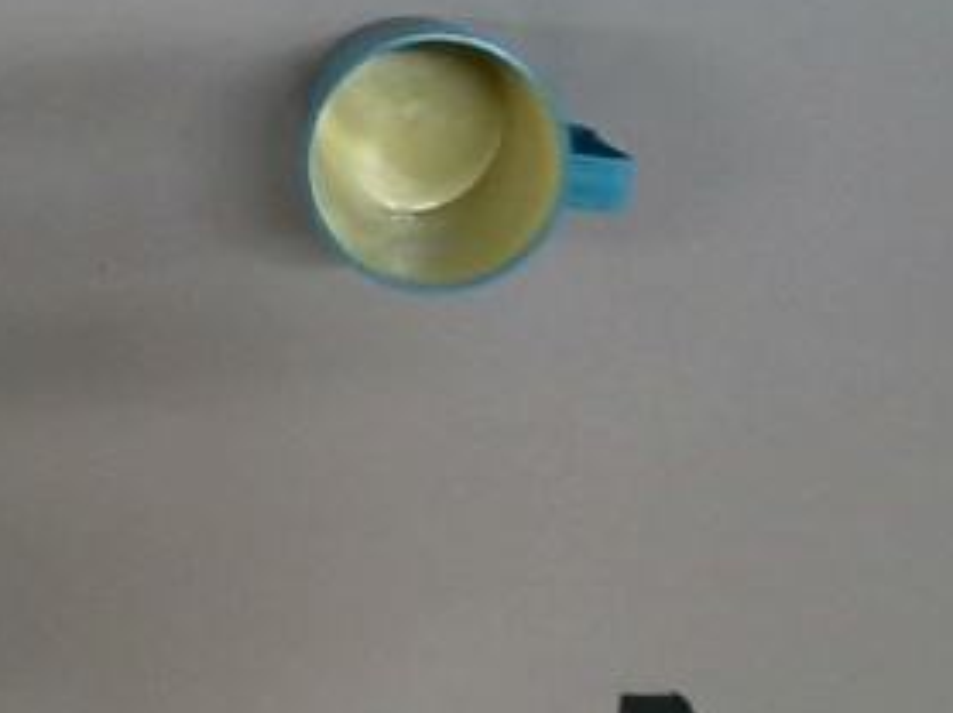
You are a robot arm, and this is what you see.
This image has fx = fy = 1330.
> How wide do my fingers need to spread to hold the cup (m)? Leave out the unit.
0.099
